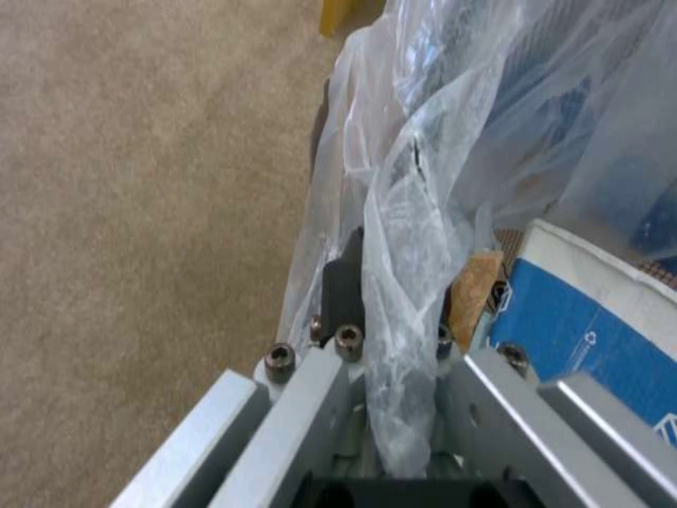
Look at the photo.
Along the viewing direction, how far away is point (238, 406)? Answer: 8 cm
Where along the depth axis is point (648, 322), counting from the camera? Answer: 18 cm
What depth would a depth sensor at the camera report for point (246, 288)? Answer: 42 cm
